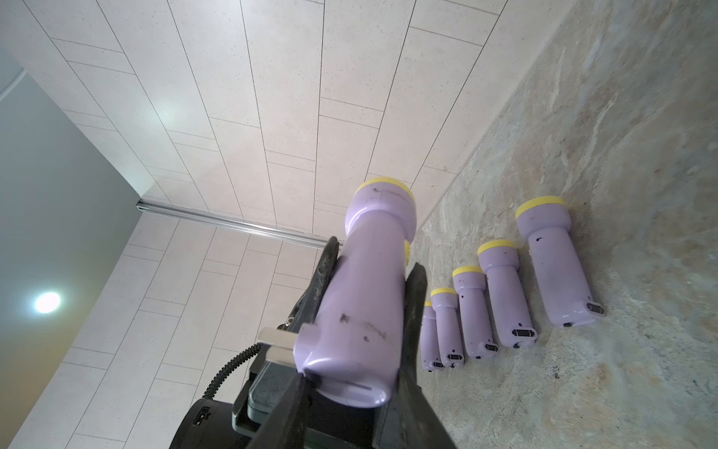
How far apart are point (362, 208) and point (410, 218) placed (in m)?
0.034

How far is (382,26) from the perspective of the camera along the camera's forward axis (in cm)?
38.3

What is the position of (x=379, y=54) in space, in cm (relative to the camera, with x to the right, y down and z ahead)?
(5.3, -28.1, 41.2)

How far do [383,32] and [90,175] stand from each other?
819 mm

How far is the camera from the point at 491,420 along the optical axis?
0.338 metres

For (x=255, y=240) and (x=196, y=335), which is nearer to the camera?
(x=196, y=335)

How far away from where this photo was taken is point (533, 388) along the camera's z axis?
0.934 feet

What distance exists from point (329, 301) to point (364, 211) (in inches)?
3.06

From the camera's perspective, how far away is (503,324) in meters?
0.300

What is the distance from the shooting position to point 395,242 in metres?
0.154

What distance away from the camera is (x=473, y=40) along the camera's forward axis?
381 mm

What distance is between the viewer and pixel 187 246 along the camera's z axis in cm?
83.9

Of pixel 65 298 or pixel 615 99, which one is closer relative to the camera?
pixel 615 99

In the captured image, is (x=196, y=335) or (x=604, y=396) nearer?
(x=604, y=396)

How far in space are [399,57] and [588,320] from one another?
1.359ft

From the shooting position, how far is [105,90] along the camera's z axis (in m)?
0.534

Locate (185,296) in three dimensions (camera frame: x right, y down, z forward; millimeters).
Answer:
(-499, 167, 776)
